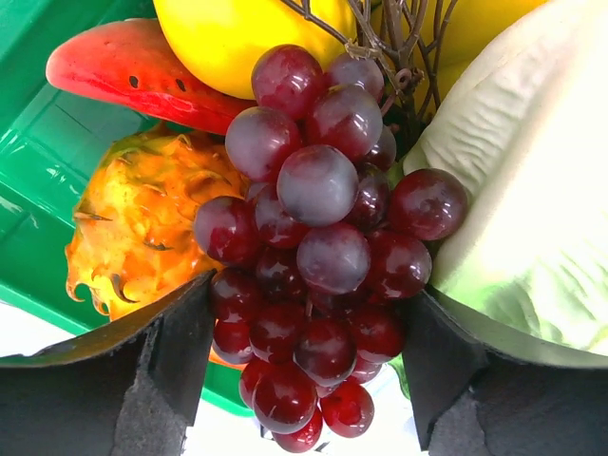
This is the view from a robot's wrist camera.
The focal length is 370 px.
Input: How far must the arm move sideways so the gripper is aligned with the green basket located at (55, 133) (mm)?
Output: The TCP must translate sideways to align with the green basket located at (55, 133), by 141 millimetres to the left.
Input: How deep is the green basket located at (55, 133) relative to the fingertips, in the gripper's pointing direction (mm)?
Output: Counting only the direction the gripper points, the green basket located at (55, 133) is ahead of the jaw tips by 94 millimetres.
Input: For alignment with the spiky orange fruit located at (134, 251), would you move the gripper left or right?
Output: Aligning the TCP with the spiky orange fruit located at (134, 251) requires a shift to the left.
